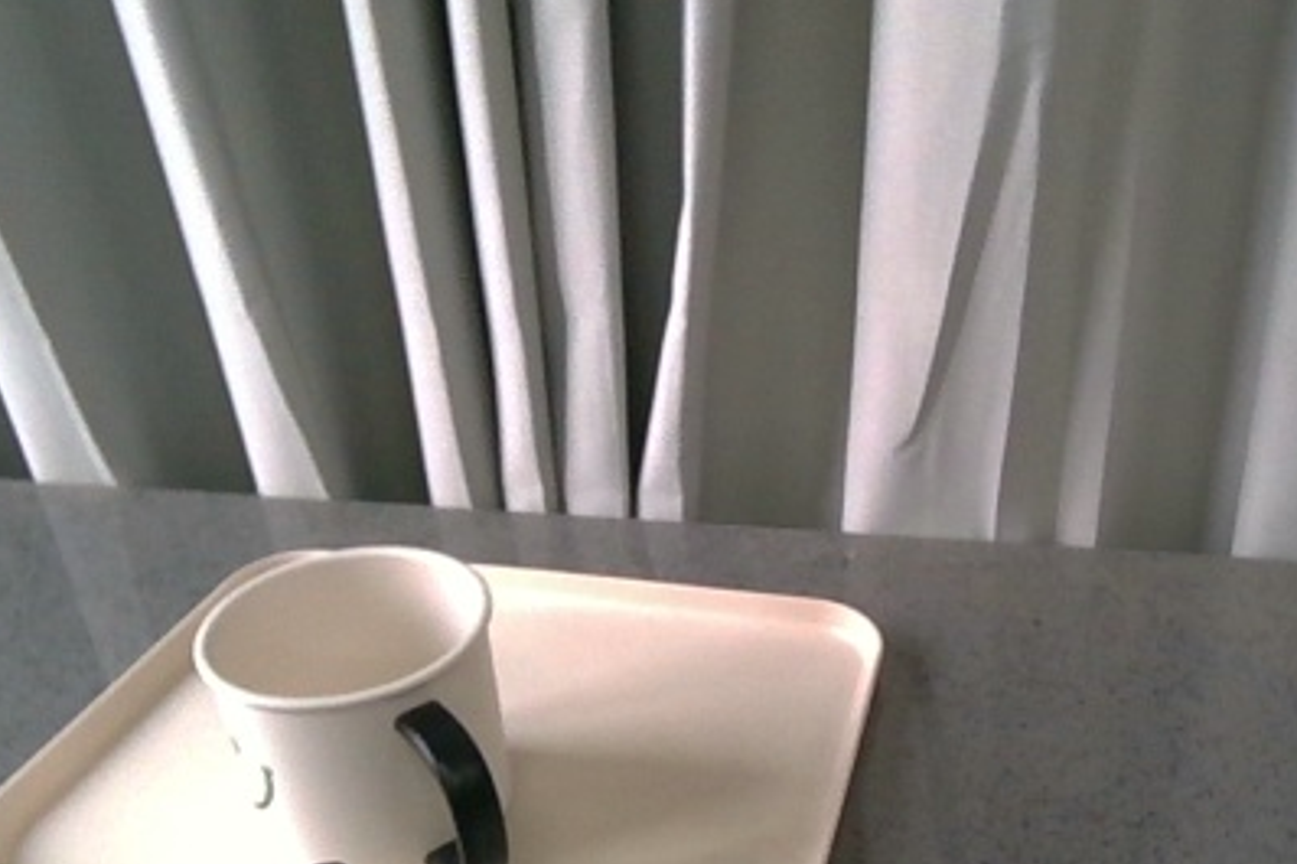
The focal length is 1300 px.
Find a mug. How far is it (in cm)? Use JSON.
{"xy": [347, 666], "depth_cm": 45.7}
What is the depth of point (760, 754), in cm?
49.9
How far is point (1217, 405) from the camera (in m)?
0.60
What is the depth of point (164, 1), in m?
0.54
